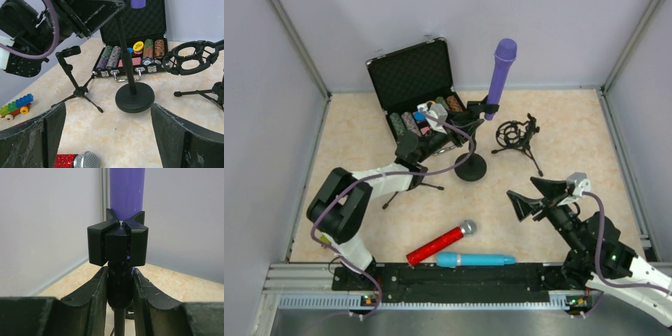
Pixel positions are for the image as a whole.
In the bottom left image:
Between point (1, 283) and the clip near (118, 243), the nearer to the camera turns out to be the clip near (118, 243).
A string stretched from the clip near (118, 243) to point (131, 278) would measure 3.6 centimeters.
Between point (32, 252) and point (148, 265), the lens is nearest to point (32, 252).
